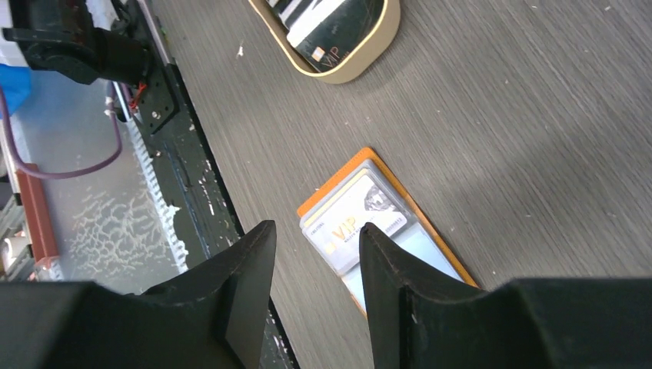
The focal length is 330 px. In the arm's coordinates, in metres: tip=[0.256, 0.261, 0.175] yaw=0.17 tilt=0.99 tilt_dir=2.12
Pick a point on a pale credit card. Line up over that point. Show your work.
Pale credit card: pixel (360, 204)
Where the gripper would land: (404, 211)
Offset right in the picture ≈ -0.037 m
Offset up in the picture ≈ 0.005 m
Picture right, in the arm's axes = (cos(yaw), sin(yaw)) = (cos(0.17), sin(0.17)) = (0.986, 0.169)
Picture up, in the arm's axes = (-sin(yaw), cos(yaw)) = (-0.169, 0.986)
Move = offset right × picture right + offset up × picture up = -0.037 × (0.986, 0.169) + 0.005 × (-0.169, 0.986) = (-0.037, -0.001) m
New position = tip + move = (0.256, 0.261) + (-0.037, -0.001) = (0.219, 0.260) m
Length of the move = √((-0.037)² + (-0.001)²) = 0.037 m
Lined up already (within 0.02 m)? 0.037 ≥ 0.02, so no
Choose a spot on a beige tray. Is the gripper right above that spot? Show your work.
Beige tray: pixel (377, 41)
Where the gripper would land: (404, 211)
Offset right in the picture ≈ -0.018 m
Offset up in the picture ≈ 0.140 m
Picture right, in the arm's axes = (cos(yaw), sin(yaw)) = (cos(0.17), sin(0.17)) = (0.986, 0.169)
Picture up, in the arm's axes = (-sin(yaw), cos(yaw)) = (-0.169, 0.986)
Move = offset right × picture right + offset up × picture up = -0.018 × (0.986, 0.169) + 0.140 × (-0.169, 0.986) = (-0.041, 0.135) m
New position = tip + move = (0.256, 0.261) + (-0.041, 0.135) = (0.215, 0.396) m
Length of the move = √((-0.041)² + 0.135²) = 0.141 m
Lined up (within 0.02 m)? 0.141 ≥ 0.02, so no
